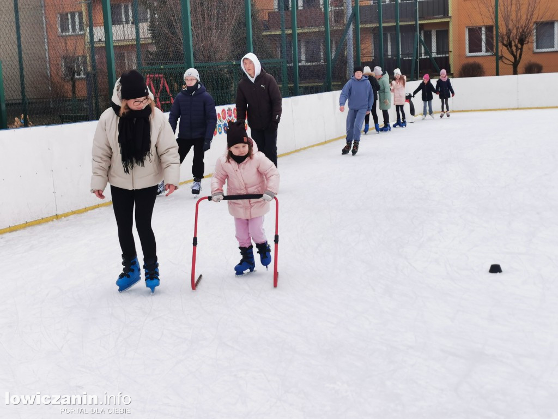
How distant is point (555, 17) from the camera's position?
30.9m

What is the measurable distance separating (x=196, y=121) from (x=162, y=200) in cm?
98

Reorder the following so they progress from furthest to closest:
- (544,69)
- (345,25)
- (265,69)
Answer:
(544,69), (345,25), (265,69)

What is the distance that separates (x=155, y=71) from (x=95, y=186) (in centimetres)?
658

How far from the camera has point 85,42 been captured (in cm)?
938

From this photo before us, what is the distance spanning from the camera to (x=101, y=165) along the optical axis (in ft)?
15.6

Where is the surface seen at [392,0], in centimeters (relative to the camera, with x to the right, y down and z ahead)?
(369, -681, 2541)

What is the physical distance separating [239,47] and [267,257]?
8602 mm

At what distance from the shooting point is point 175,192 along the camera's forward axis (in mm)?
9469

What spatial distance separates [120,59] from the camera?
10102mm

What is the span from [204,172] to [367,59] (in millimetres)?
10906

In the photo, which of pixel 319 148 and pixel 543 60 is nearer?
pixel 319 148

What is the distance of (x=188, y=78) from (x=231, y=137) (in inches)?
153

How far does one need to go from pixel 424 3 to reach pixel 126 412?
3255 cm

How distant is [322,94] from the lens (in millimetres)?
16094

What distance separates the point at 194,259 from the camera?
4.91 metres

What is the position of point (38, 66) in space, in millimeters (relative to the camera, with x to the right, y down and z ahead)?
(-2852, -1693, 9258)

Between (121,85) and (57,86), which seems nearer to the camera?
(121,85)

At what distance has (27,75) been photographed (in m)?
9.31

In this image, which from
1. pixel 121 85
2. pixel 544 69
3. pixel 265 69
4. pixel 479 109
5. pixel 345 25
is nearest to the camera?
pixel 121 85

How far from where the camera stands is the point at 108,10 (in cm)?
935

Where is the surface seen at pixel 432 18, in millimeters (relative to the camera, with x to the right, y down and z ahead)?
(6590, -8182, 33469)

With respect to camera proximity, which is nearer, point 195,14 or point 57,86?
point 57,86
